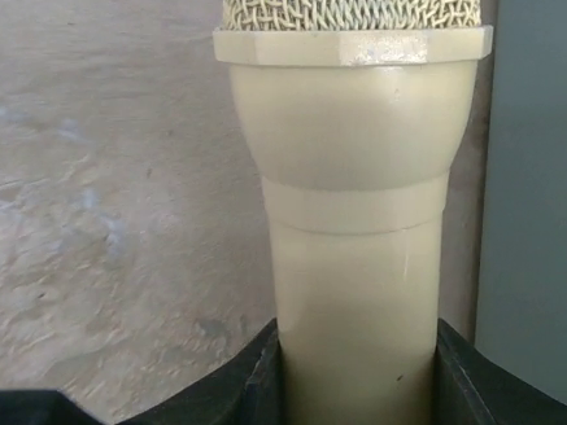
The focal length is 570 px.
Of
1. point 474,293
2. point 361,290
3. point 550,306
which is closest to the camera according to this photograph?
point 361,290

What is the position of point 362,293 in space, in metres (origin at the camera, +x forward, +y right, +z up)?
(0.099, 0.014, -0.014)

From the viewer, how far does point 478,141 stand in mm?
196

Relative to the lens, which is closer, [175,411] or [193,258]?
[175,411]

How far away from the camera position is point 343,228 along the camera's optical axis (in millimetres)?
94

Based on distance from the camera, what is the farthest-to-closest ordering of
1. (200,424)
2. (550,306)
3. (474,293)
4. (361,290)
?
1. (474,293)
2. (550,306)
3. (361,290)
4. (200,424)

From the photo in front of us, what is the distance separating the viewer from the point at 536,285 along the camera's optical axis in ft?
0.509

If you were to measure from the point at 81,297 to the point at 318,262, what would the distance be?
8.2cm

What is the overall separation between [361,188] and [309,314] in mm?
28

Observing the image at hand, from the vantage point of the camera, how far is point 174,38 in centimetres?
16.3

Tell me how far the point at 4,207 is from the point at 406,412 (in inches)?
4.26

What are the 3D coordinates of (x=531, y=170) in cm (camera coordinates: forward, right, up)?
(16.1, 7.5, 1.3)

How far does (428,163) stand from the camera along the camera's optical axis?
3.54 inches

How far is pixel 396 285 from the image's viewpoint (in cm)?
9.9

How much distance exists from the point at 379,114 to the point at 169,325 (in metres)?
0.103

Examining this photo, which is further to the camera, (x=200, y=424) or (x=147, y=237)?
(x=147, y=237)

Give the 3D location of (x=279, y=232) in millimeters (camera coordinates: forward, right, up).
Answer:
(102, 0, -4)

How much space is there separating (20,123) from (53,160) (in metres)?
0.012

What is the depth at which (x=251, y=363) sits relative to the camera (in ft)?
0.352

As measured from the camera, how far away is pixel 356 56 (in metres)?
0.078

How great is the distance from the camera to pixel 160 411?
0.284 ft

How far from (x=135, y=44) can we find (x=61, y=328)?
3.04 inches

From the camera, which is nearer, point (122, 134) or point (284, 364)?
point (284, 364)
